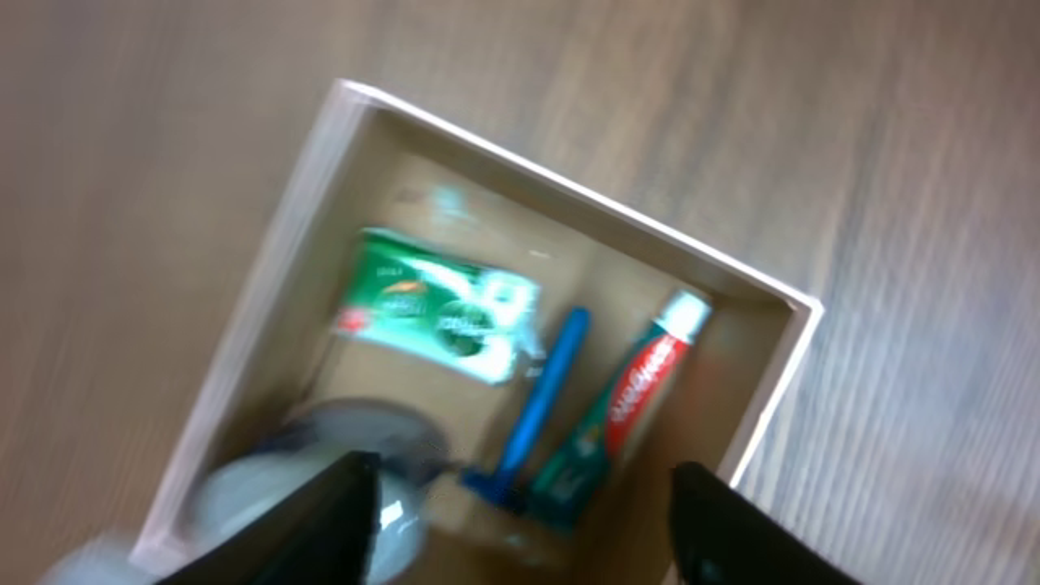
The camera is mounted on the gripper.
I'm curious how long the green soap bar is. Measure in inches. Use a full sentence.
The maximum extent of the green soap bar is roughly 3.5 in.
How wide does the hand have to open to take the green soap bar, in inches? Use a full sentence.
The width of the green soap bar is 2.0 in.
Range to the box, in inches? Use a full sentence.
The camera depth at the box is 11.2 in.
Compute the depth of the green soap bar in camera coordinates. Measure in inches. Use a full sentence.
Seen from the camera, the green soap bar lies at a depth of 10.2 in.
